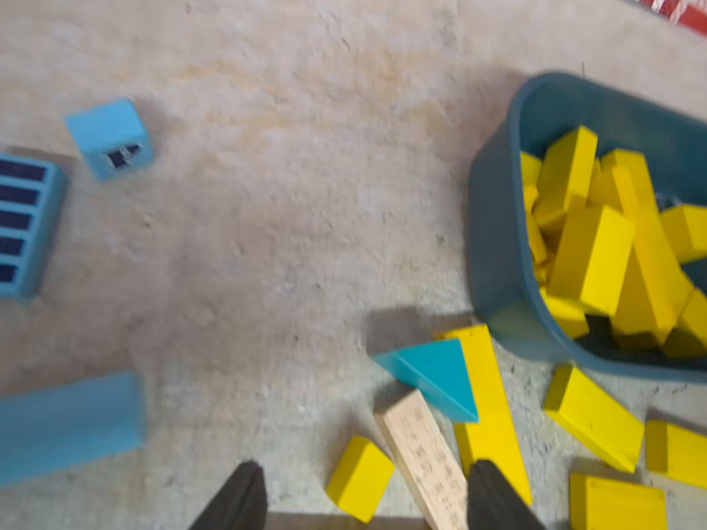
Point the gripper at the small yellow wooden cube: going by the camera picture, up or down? Down.
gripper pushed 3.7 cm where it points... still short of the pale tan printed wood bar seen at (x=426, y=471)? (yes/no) Yes.
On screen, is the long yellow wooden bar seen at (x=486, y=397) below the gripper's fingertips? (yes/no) No.
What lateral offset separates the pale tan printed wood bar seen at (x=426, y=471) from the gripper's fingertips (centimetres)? 3.2 cm right.
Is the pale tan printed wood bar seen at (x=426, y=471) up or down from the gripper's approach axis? Down.
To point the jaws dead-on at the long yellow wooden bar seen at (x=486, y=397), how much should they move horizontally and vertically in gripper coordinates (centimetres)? 6.8 cm right and 7.7 cm down.
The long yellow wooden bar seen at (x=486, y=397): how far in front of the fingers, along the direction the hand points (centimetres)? 10.1 cm.
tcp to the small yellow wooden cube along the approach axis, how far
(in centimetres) 5.7 cm.
